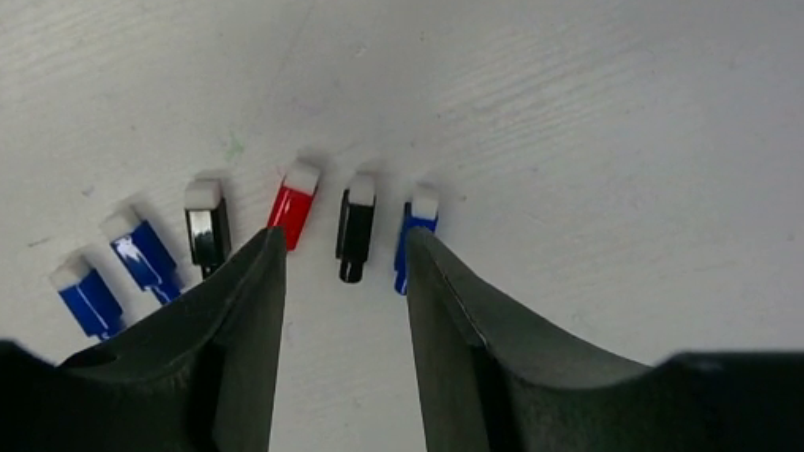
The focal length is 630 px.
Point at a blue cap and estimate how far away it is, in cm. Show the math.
Location: (86, 294)
Edge pixels: (71, 310), (106, 286)
Size in pixels = √((106 - 71)² + (310 - 286)²) = 42 px
Actual size ≈ 1.6 cm
Depth = focal length · actual size / size in pixels = 630 · 1.6 / 42 = 24.0 cm
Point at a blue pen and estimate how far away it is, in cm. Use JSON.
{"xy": [423, 207], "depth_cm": 22.5}
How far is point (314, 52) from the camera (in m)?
0.219
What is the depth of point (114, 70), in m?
0.226
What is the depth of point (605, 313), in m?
0.240
